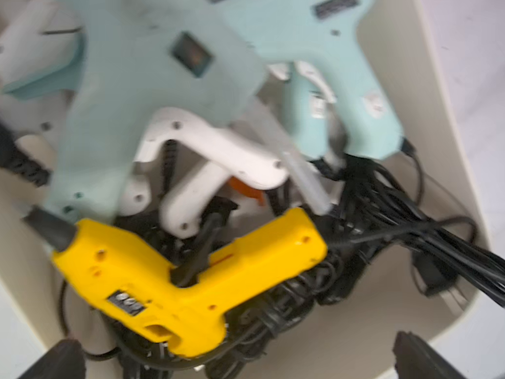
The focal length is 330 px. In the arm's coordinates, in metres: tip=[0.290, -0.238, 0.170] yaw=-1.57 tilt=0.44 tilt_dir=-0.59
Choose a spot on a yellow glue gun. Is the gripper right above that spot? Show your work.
Yellow glue gun: pixel (193, 275)
Going straight down, the gripper lands at: (188, 246)
Gap right in the image ~ 0.001 m
Gap up in the image ~ -0.013 m
Image right, in the arm's axes = (cos(yaw), sin(yaw)) = (cos(-1.57), sin(-1.57)) = (0.001, -1.000)
Image up, in the arm's axes = (-sin(yaw), cos(yaw)) = (1.000, 0.001)
Move = gap right * image right + gap up * image up = 0.001 * (0.001, -1.000) + (-0.013) * (1.000, 0.001) = (-0.013, -0.001) m
Goal = tip + move = (0.290, -0.238) + (-0.013, -0.001) = (0.277, -0.239) m
Distance to move = sqrt((-0.013)**2 + (-0.001)**2) = 0.013 m
Lined up (within 0.02 m)? 0.013 < 0.02, so yes
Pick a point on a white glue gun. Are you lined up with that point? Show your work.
White glue gun: pixel (203, 152)
Going straight down, the gripper lands at: (188, 246)
Gap right in the image ~ 0.009 m
Gap up in the image ~ 0.046 m
Image right, in the arm's axes = (cos(yaw), sin(yaw)) = (cos(-1.57), sin(-1.57)) = (0.001, -1.000)
Image up, in the arm's axes = (-sin(yaw), cos(yaw)) = (1.000, 0.001)
Move = gap right * image right + gap up * image up = 0.009 * (0.001, -1.000) + 0.046 * (1.000, 0.001) = (0.046, -0.009) m
Goal = tip + move = (0.290, -0.238) + (0.046, -0.009) = (0.336, -0.247) m
Distance to move = sqrt(0.046**2 + (-0.009)**2) = 0.047 m
Lined up (within 0.02 m)? 0.047 >= 0.02, so no
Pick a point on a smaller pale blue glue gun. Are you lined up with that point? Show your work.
Smaller pale blue glue gun: pixel (318, 36)
Going straight down, the gripper lands at: (188, 246)
Gap right in the image ~ 0.070 m
Gap up in the image ~ 0.103 m
Image right, in the arm's axes = (cos(yaw), sin(yaw)) = (cos(-1.57), sin(-1.57)) = (0.001, -1.000)
Image up, in the arm's axes = (-sin(yaw), cos(yaw)) = (1.000, 0.001)
Move = gap right * image right + gap up * image up = 0.070 * (0.001, -1.000) + 0.103 * (1.000, 0.001) = (0.103, -0.070) m
Goal = tip + move = (0.290, -0.238) + (0.103, -0.070) = (0.393, -0.308) m
Distance to move = sqrt(0.103**2 + (-0.070)**2) = 0.125 m
Lined up (within 0.02 m)? 0.125 >= 0.02, so no
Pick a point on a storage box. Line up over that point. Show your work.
Storage box: pixel (409, 36)
Going straight down, the gripper lands at: (188, 246)
Gap right in the image ~ 0.126 m
Gap up in the image ~ 0.106 m
Image right, in the arm's axes = (cos(yaw), sin(yaw)) = (cos(-1.57), sin(-1.57)) = (0.001, -1.000)
Image up, in the arm's axes = (-sin(yaw), cos(yaw)) = (1.000, 0.001)
Move = gap right * image right + gap up * image up = 0.126 * (0.001, -1.000) + 0.106 * (1.000, 0.001) = (0.106, -0.126) m
Goal = tip + move = (0.290, -0.238) + (0.106, -0.126) = (0.396, -0.364) m
Distance to move = sqrt(0.106**2 + (-0.126)**2) = 0.165 m
Already lined up (within 0.02 m)? 0.165 >= 0.02, so no
